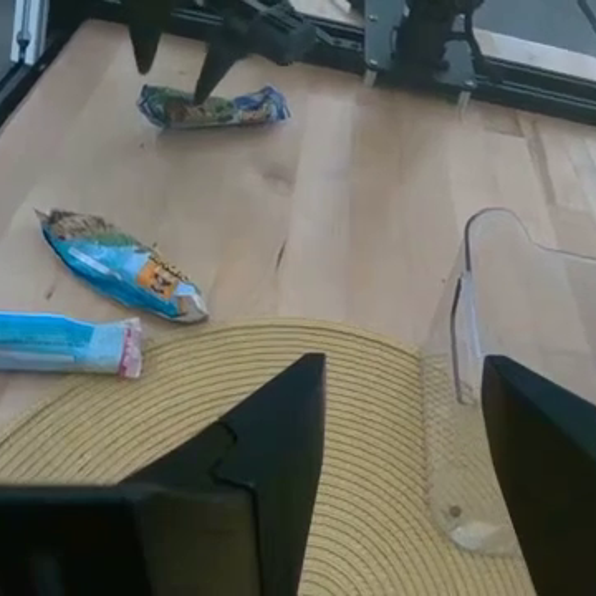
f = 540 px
The straight-line distance between the gripper tips and the green-and-blue granola bar at column 216, row 110 is 40.9 centimeters.
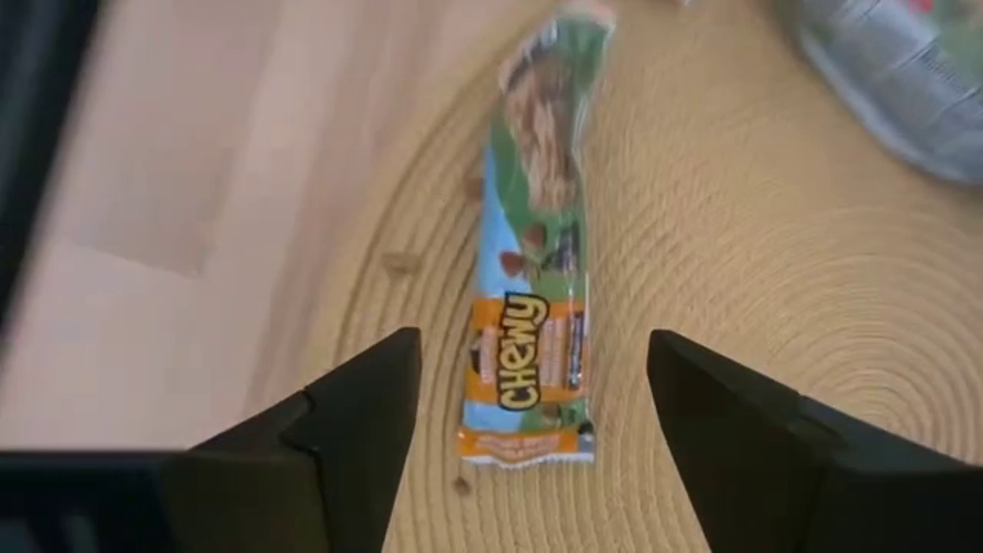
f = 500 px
The straight-line distance between the gripper tips and the orange label at column 526, row 357 is 2.8 centimeters.
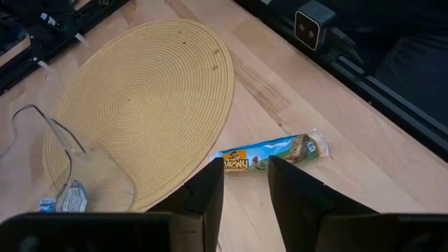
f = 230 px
The straight-line distance between the gripper tips and the bar at column 269, row 152 is 15.3 centimeters.
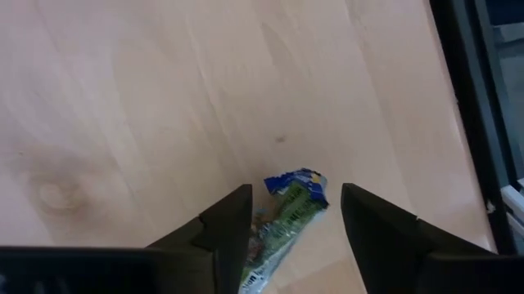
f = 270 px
The straight-line distance between the gripper tips and the green-and-blue granola bar at column 282, row 214 is 1.1 centimeters.
